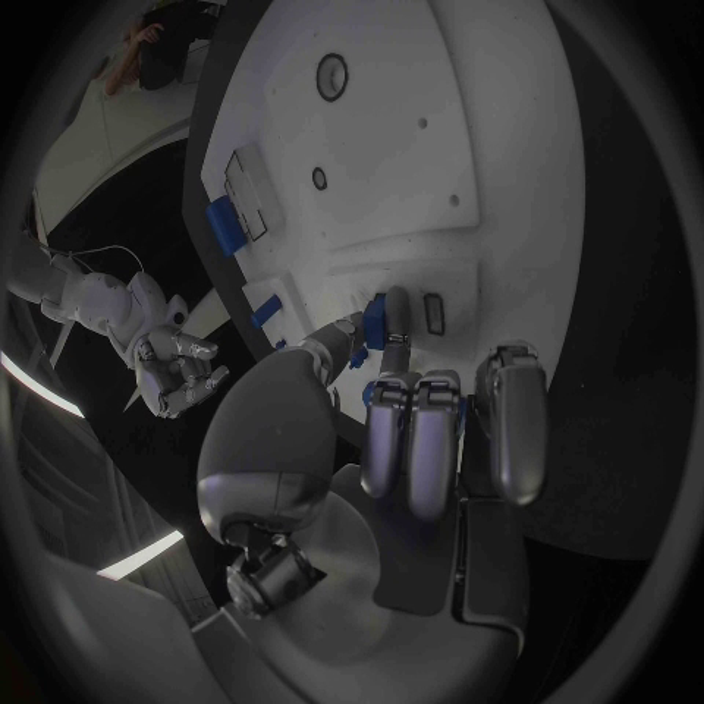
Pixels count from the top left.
Taking depth into account, the point at (x=324, y=216) and the point at (x=343, y=170) are 3.3 cm apart.
Checking the point at (x=465, y=182) against the point at (x=363, y=170), the one with less depth is the point at (x=465, y=182).
The estimated depth of the point at (x=343, y=170) from the camera is 9.8 cm.
The 3D distance between the point at (x=335, y=211) and the point at (x=465, y=182) comes to 8.2 cm.
The direct distance between the point at (x=360, y=295) and the point at (x=363, y=170) works out to 7.3 cm.
